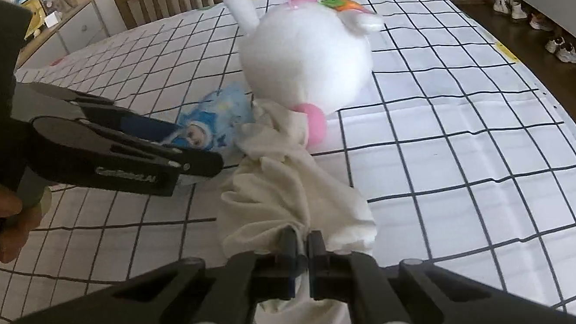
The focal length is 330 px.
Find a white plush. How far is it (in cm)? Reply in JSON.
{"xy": [308, 52], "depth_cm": 21.4}
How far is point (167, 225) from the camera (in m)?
0.21
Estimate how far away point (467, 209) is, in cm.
18.0
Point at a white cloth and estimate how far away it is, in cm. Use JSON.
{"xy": [279, 188], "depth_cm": 16.4}
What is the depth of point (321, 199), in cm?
15.7
